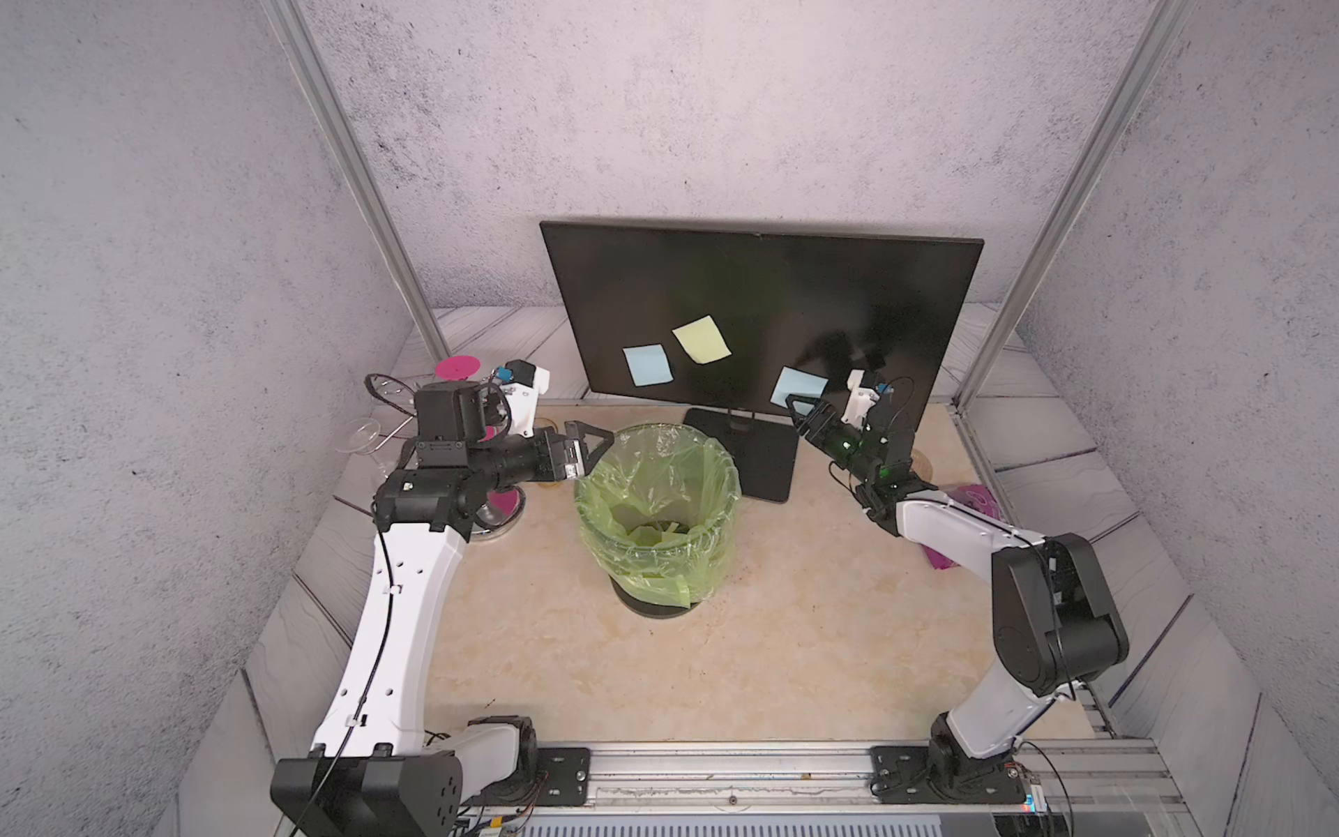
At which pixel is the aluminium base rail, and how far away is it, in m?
(1141, 773), 0.758 m
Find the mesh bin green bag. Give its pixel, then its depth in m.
(657, 501), 0.892 m
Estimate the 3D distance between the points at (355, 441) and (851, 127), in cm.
91.1
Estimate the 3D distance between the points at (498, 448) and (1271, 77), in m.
0.977
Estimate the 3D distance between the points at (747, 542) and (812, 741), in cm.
34.1
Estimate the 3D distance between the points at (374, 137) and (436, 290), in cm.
27.9
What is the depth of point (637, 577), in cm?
70.9
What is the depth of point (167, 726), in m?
0.555
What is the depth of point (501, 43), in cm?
74.9
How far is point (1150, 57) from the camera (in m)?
0.739
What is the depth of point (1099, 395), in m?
0.869
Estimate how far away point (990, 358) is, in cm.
113.8
